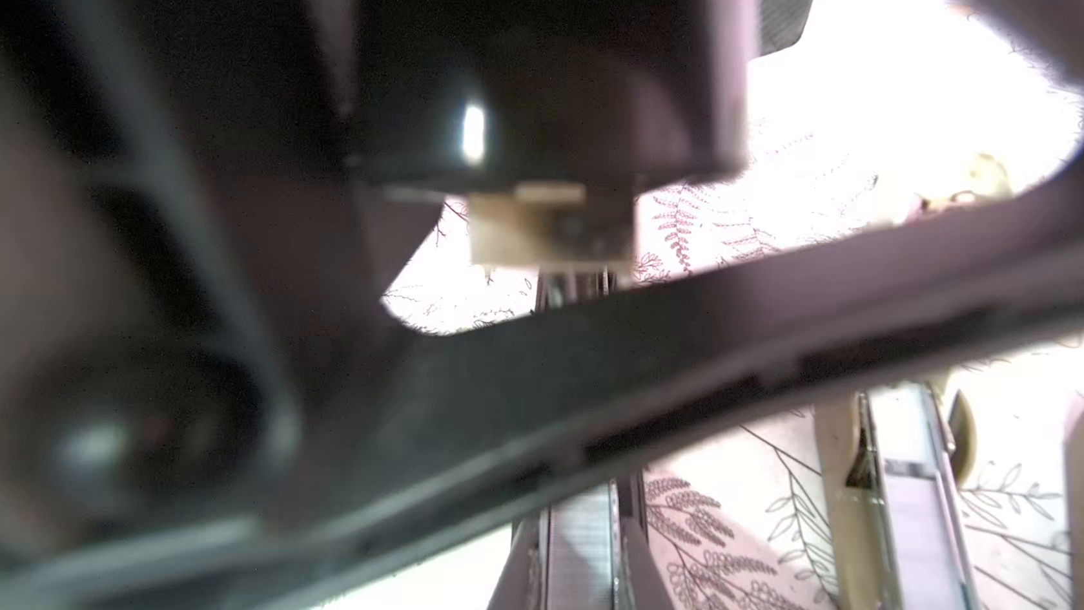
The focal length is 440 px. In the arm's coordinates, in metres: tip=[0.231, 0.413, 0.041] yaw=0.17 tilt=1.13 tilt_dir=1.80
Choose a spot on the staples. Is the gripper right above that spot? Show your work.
Staples: at (582, 561)
Spot straight below the gripper: (589, 569)
Error right in the image ≈ 0.003 m
Error up in the image ≈ -0.005 m
Image right, in the arm's axes = (cos(yaw), sin(yaw)) = (cos(0.17), sin(0.17)) = (0.986, 0.169)
Image up, in the arm's axes = (-sin(yaw), cos(yaw)) = (-0.169, 0.986)
Move = error right × image right + error up × image up = 0.003 × (0.986, 0.169) + (-0.005) × (-0.169, 0.986) = (0.004, -0.004) m
New position = tip + move = (0.231, 0.413) + (0.004, -0.004) = (0.235, 0.409) m
Distance to move = √(0.004² + (-0.004)²) = 0.006 m
Lined up (within 0.02 m)? 0.006 < 0.02, so yes
